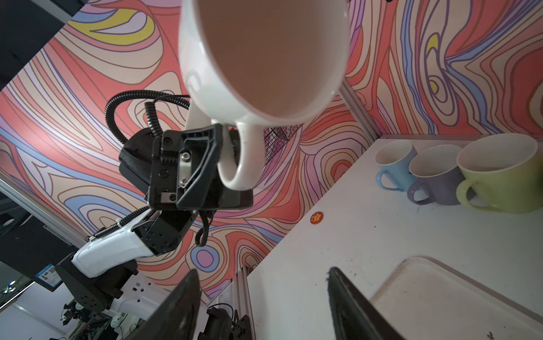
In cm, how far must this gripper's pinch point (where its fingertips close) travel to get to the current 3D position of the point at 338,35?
12.4

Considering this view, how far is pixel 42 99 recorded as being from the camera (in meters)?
0.575

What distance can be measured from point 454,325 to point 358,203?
31.8 cm

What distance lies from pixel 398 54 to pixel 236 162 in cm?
60.7

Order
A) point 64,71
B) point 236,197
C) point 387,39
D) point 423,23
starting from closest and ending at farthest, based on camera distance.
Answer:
point 236,197, point 423,23, point 387,39, point 64,71

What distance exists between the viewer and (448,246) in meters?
0.341

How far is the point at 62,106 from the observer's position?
588 millimetres

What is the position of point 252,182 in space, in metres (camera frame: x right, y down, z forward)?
(-0.005, 0.007, 0.101)

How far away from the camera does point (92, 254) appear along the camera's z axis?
32.6 centimetres

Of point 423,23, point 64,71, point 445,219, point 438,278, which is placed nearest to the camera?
point 438,278

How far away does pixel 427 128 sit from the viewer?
57.7cm

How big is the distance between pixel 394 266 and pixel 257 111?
0.452 metres

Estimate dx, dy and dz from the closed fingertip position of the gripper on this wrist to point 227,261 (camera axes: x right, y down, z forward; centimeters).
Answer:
(-13.3, 29.5, 66.7)

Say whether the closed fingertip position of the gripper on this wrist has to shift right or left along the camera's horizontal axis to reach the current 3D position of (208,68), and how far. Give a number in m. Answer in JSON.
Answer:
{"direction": "left", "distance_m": 0.019}

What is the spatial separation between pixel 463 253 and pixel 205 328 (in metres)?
0.513

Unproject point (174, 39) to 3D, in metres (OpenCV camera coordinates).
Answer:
(-0.277, -0.391, 0.612)

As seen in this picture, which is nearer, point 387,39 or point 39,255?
point 387,39

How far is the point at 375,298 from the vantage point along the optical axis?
14.17 inches

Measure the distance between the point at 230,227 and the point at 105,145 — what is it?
49.9 cm

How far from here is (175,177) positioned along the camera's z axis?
185mm

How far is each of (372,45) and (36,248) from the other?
1.220m

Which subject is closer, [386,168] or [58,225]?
[386,168]

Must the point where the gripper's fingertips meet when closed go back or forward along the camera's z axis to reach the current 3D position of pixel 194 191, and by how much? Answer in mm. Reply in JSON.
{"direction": "forward", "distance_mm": 53}

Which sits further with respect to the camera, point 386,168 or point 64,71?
point 64,71

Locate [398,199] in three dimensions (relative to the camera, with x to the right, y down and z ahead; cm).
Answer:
(34.9, 7.2, 47.9)

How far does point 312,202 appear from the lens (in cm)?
79.3

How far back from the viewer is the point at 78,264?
336 mm
